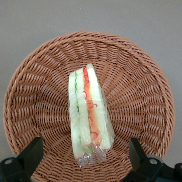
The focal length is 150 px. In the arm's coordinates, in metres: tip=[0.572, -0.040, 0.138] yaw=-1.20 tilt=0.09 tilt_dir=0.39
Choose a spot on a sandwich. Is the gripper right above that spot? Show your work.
Sandwich: pixel (88, 113)
Going straight down, the gripper lands at: (88, 134)
Error right in the picture ≈ 0.000 m
Error up in the picture ≈ 0.022 m
Picture right, in the arm's axes = (cos(yaw), sin(yaw)) = (cos(-1.20), sin(-1.20)) = (0.362, -0.932)
Picture up, in the arm's axes = (-sin(yaw), cos(yaw)) = (0.932, 0.362)
Move = error right × picture right + error up × picture up = 0.000 × (0.362, -0.932) + 0.022 × (0.932, 0.362) = (0.021, 0.008) m
New position = tip + move = (0.572, -0.040) + (0.021, 0.008) = (0.593, -0.032) m
Length of the move = √(0.021² + 0.008²) = 0.022 m
Lined up (within 0.02 m)? 0.022 ≥ 0.02, so no
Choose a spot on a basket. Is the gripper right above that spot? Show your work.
Basket: pixel (25, 94)
Going straight down, the gripper lands at: (88, 134)
Error right in the picture ≈ -0.120 m
Error up in the picture ≈ 0.042 m
Picture right, in the arm's axes = (cos(yaw), sin(yaw)) = (cos(-1.20), sin(-1.20)) = (0.362, -0.932)
Picture up, in the arm's axes = (-sin(yaw), cos(yaw)) = (0.932, 0.362)
Move = error right × picture right + error up × picture up = -0.120 × (0.362, -0.932) + 0.042 × (0.932, 0.362) = (-0.004, 0.127) m
New position = tip + move = (0.572, -0.040) + (-0.004, 0.127) = (0.568, 0.087) m
Length of the move = √((-0.004)² + 0.127²) = 0.127 m
Lined up (within 0.02 m)? 0.127 ≥ 0.02, so no
